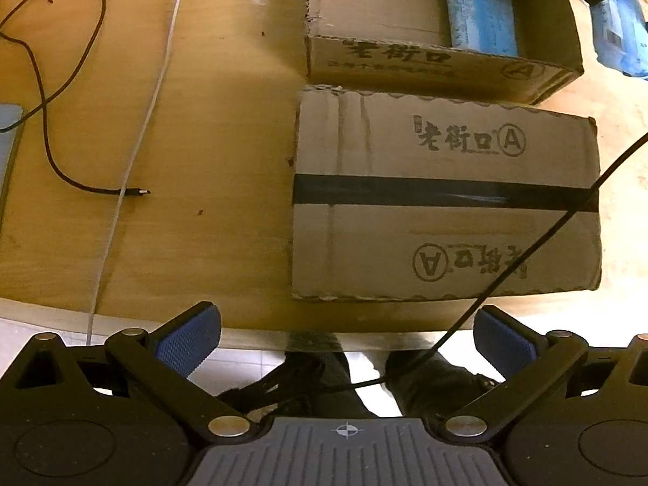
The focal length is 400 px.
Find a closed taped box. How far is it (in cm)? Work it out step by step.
Location: (445, 197)
Edge pixels: (446, 298), (448, 99)
Apparent size = √((448 − 446)² + (298 − 99)²) = 199 px
Real size ≈ 12.8 cm
Distance = focal length × real size ÷ apparent size = 400 × 12.8 ÷ 199 = 25.7 cm
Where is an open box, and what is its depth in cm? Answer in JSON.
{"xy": [436, 68], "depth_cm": 29.6}
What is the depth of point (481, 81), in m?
0.312
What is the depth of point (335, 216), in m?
0.235
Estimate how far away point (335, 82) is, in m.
0.331
